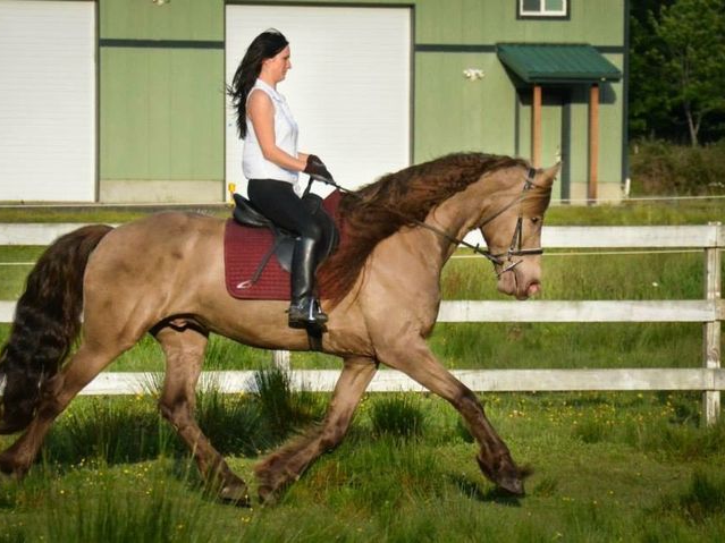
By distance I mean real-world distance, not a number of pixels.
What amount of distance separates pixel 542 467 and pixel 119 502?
6.46m

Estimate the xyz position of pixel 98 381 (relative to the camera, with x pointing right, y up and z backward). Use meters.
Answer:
(-1.93, -0.80, -20.12)

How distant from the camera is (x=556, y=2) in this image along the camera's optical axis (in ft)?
229

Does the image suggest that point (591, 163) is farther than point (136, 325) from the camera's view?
Yes

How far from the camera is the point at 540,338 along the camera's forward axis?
26887mm

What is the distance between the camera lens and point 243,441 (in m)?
18.7

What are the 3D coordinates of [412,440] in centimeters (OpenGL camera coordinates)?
(32, -108, -1767)

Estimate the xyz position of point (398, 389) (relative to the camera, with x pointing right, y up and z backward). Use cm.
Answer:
(27, -88, -2049)

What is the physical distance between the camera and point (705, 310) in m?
21.1

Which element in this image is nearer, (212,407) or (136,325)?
(136,325)

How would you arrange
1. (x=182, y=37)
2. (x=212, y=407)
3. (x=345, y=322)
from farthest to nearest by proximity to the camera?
(x=182, y=37), (x=212, y=407), (x=345, y=322)

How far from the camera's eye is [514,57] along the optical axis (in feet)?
221

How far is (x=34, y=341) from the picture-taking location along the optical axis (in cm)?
1666

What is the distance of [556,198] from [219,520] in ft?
183

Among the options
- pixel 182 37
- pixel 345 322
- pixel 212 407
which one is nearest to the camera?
pixel 345 322

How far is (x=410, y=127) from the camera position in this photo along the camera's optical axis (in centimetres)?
6823

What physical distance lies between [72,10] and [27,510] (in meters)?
51.6

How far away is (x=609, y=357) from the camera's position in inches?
1000

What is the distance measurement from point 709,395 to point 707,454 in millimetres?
2320

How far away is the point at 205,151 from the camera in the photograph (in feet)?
219

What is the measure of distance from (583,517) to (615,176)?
2210 inches

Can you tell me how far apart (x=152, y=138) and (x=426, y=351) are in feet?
168

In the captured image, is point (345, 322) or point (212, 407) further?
point (212, 407)
